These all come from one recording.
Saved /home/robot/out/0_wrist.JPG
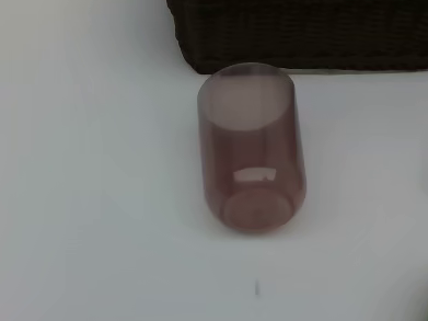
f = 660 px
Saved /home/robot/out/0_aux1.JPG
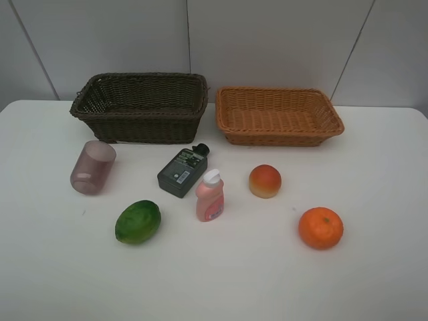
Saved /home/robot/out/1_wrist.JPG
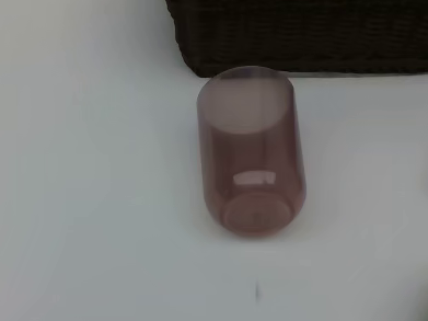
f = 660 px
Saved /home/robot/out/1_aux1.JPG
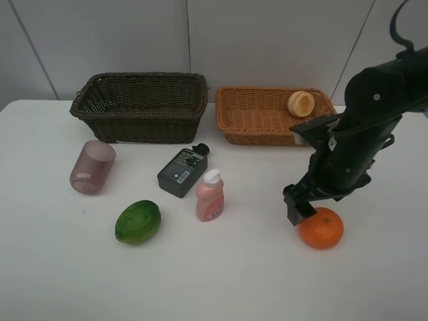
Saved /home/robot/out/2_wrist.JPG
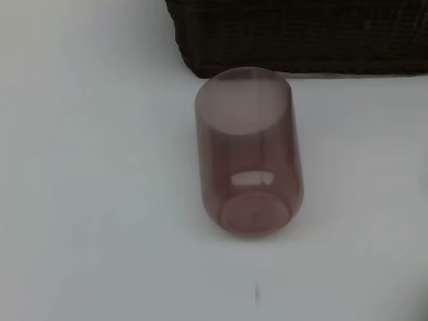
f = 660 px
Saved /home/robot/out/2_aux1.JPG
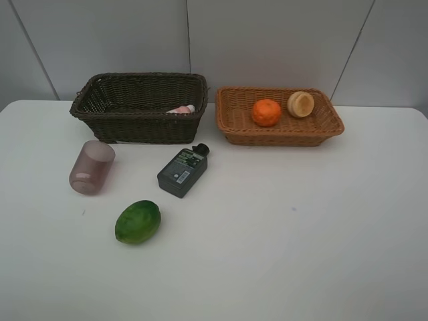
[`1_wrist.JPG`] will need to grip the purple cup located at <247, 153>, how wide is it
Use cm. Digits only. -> 6.1
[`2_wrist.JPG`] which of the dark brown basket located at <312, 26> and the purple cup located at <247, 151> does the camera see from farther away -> dark brown basket
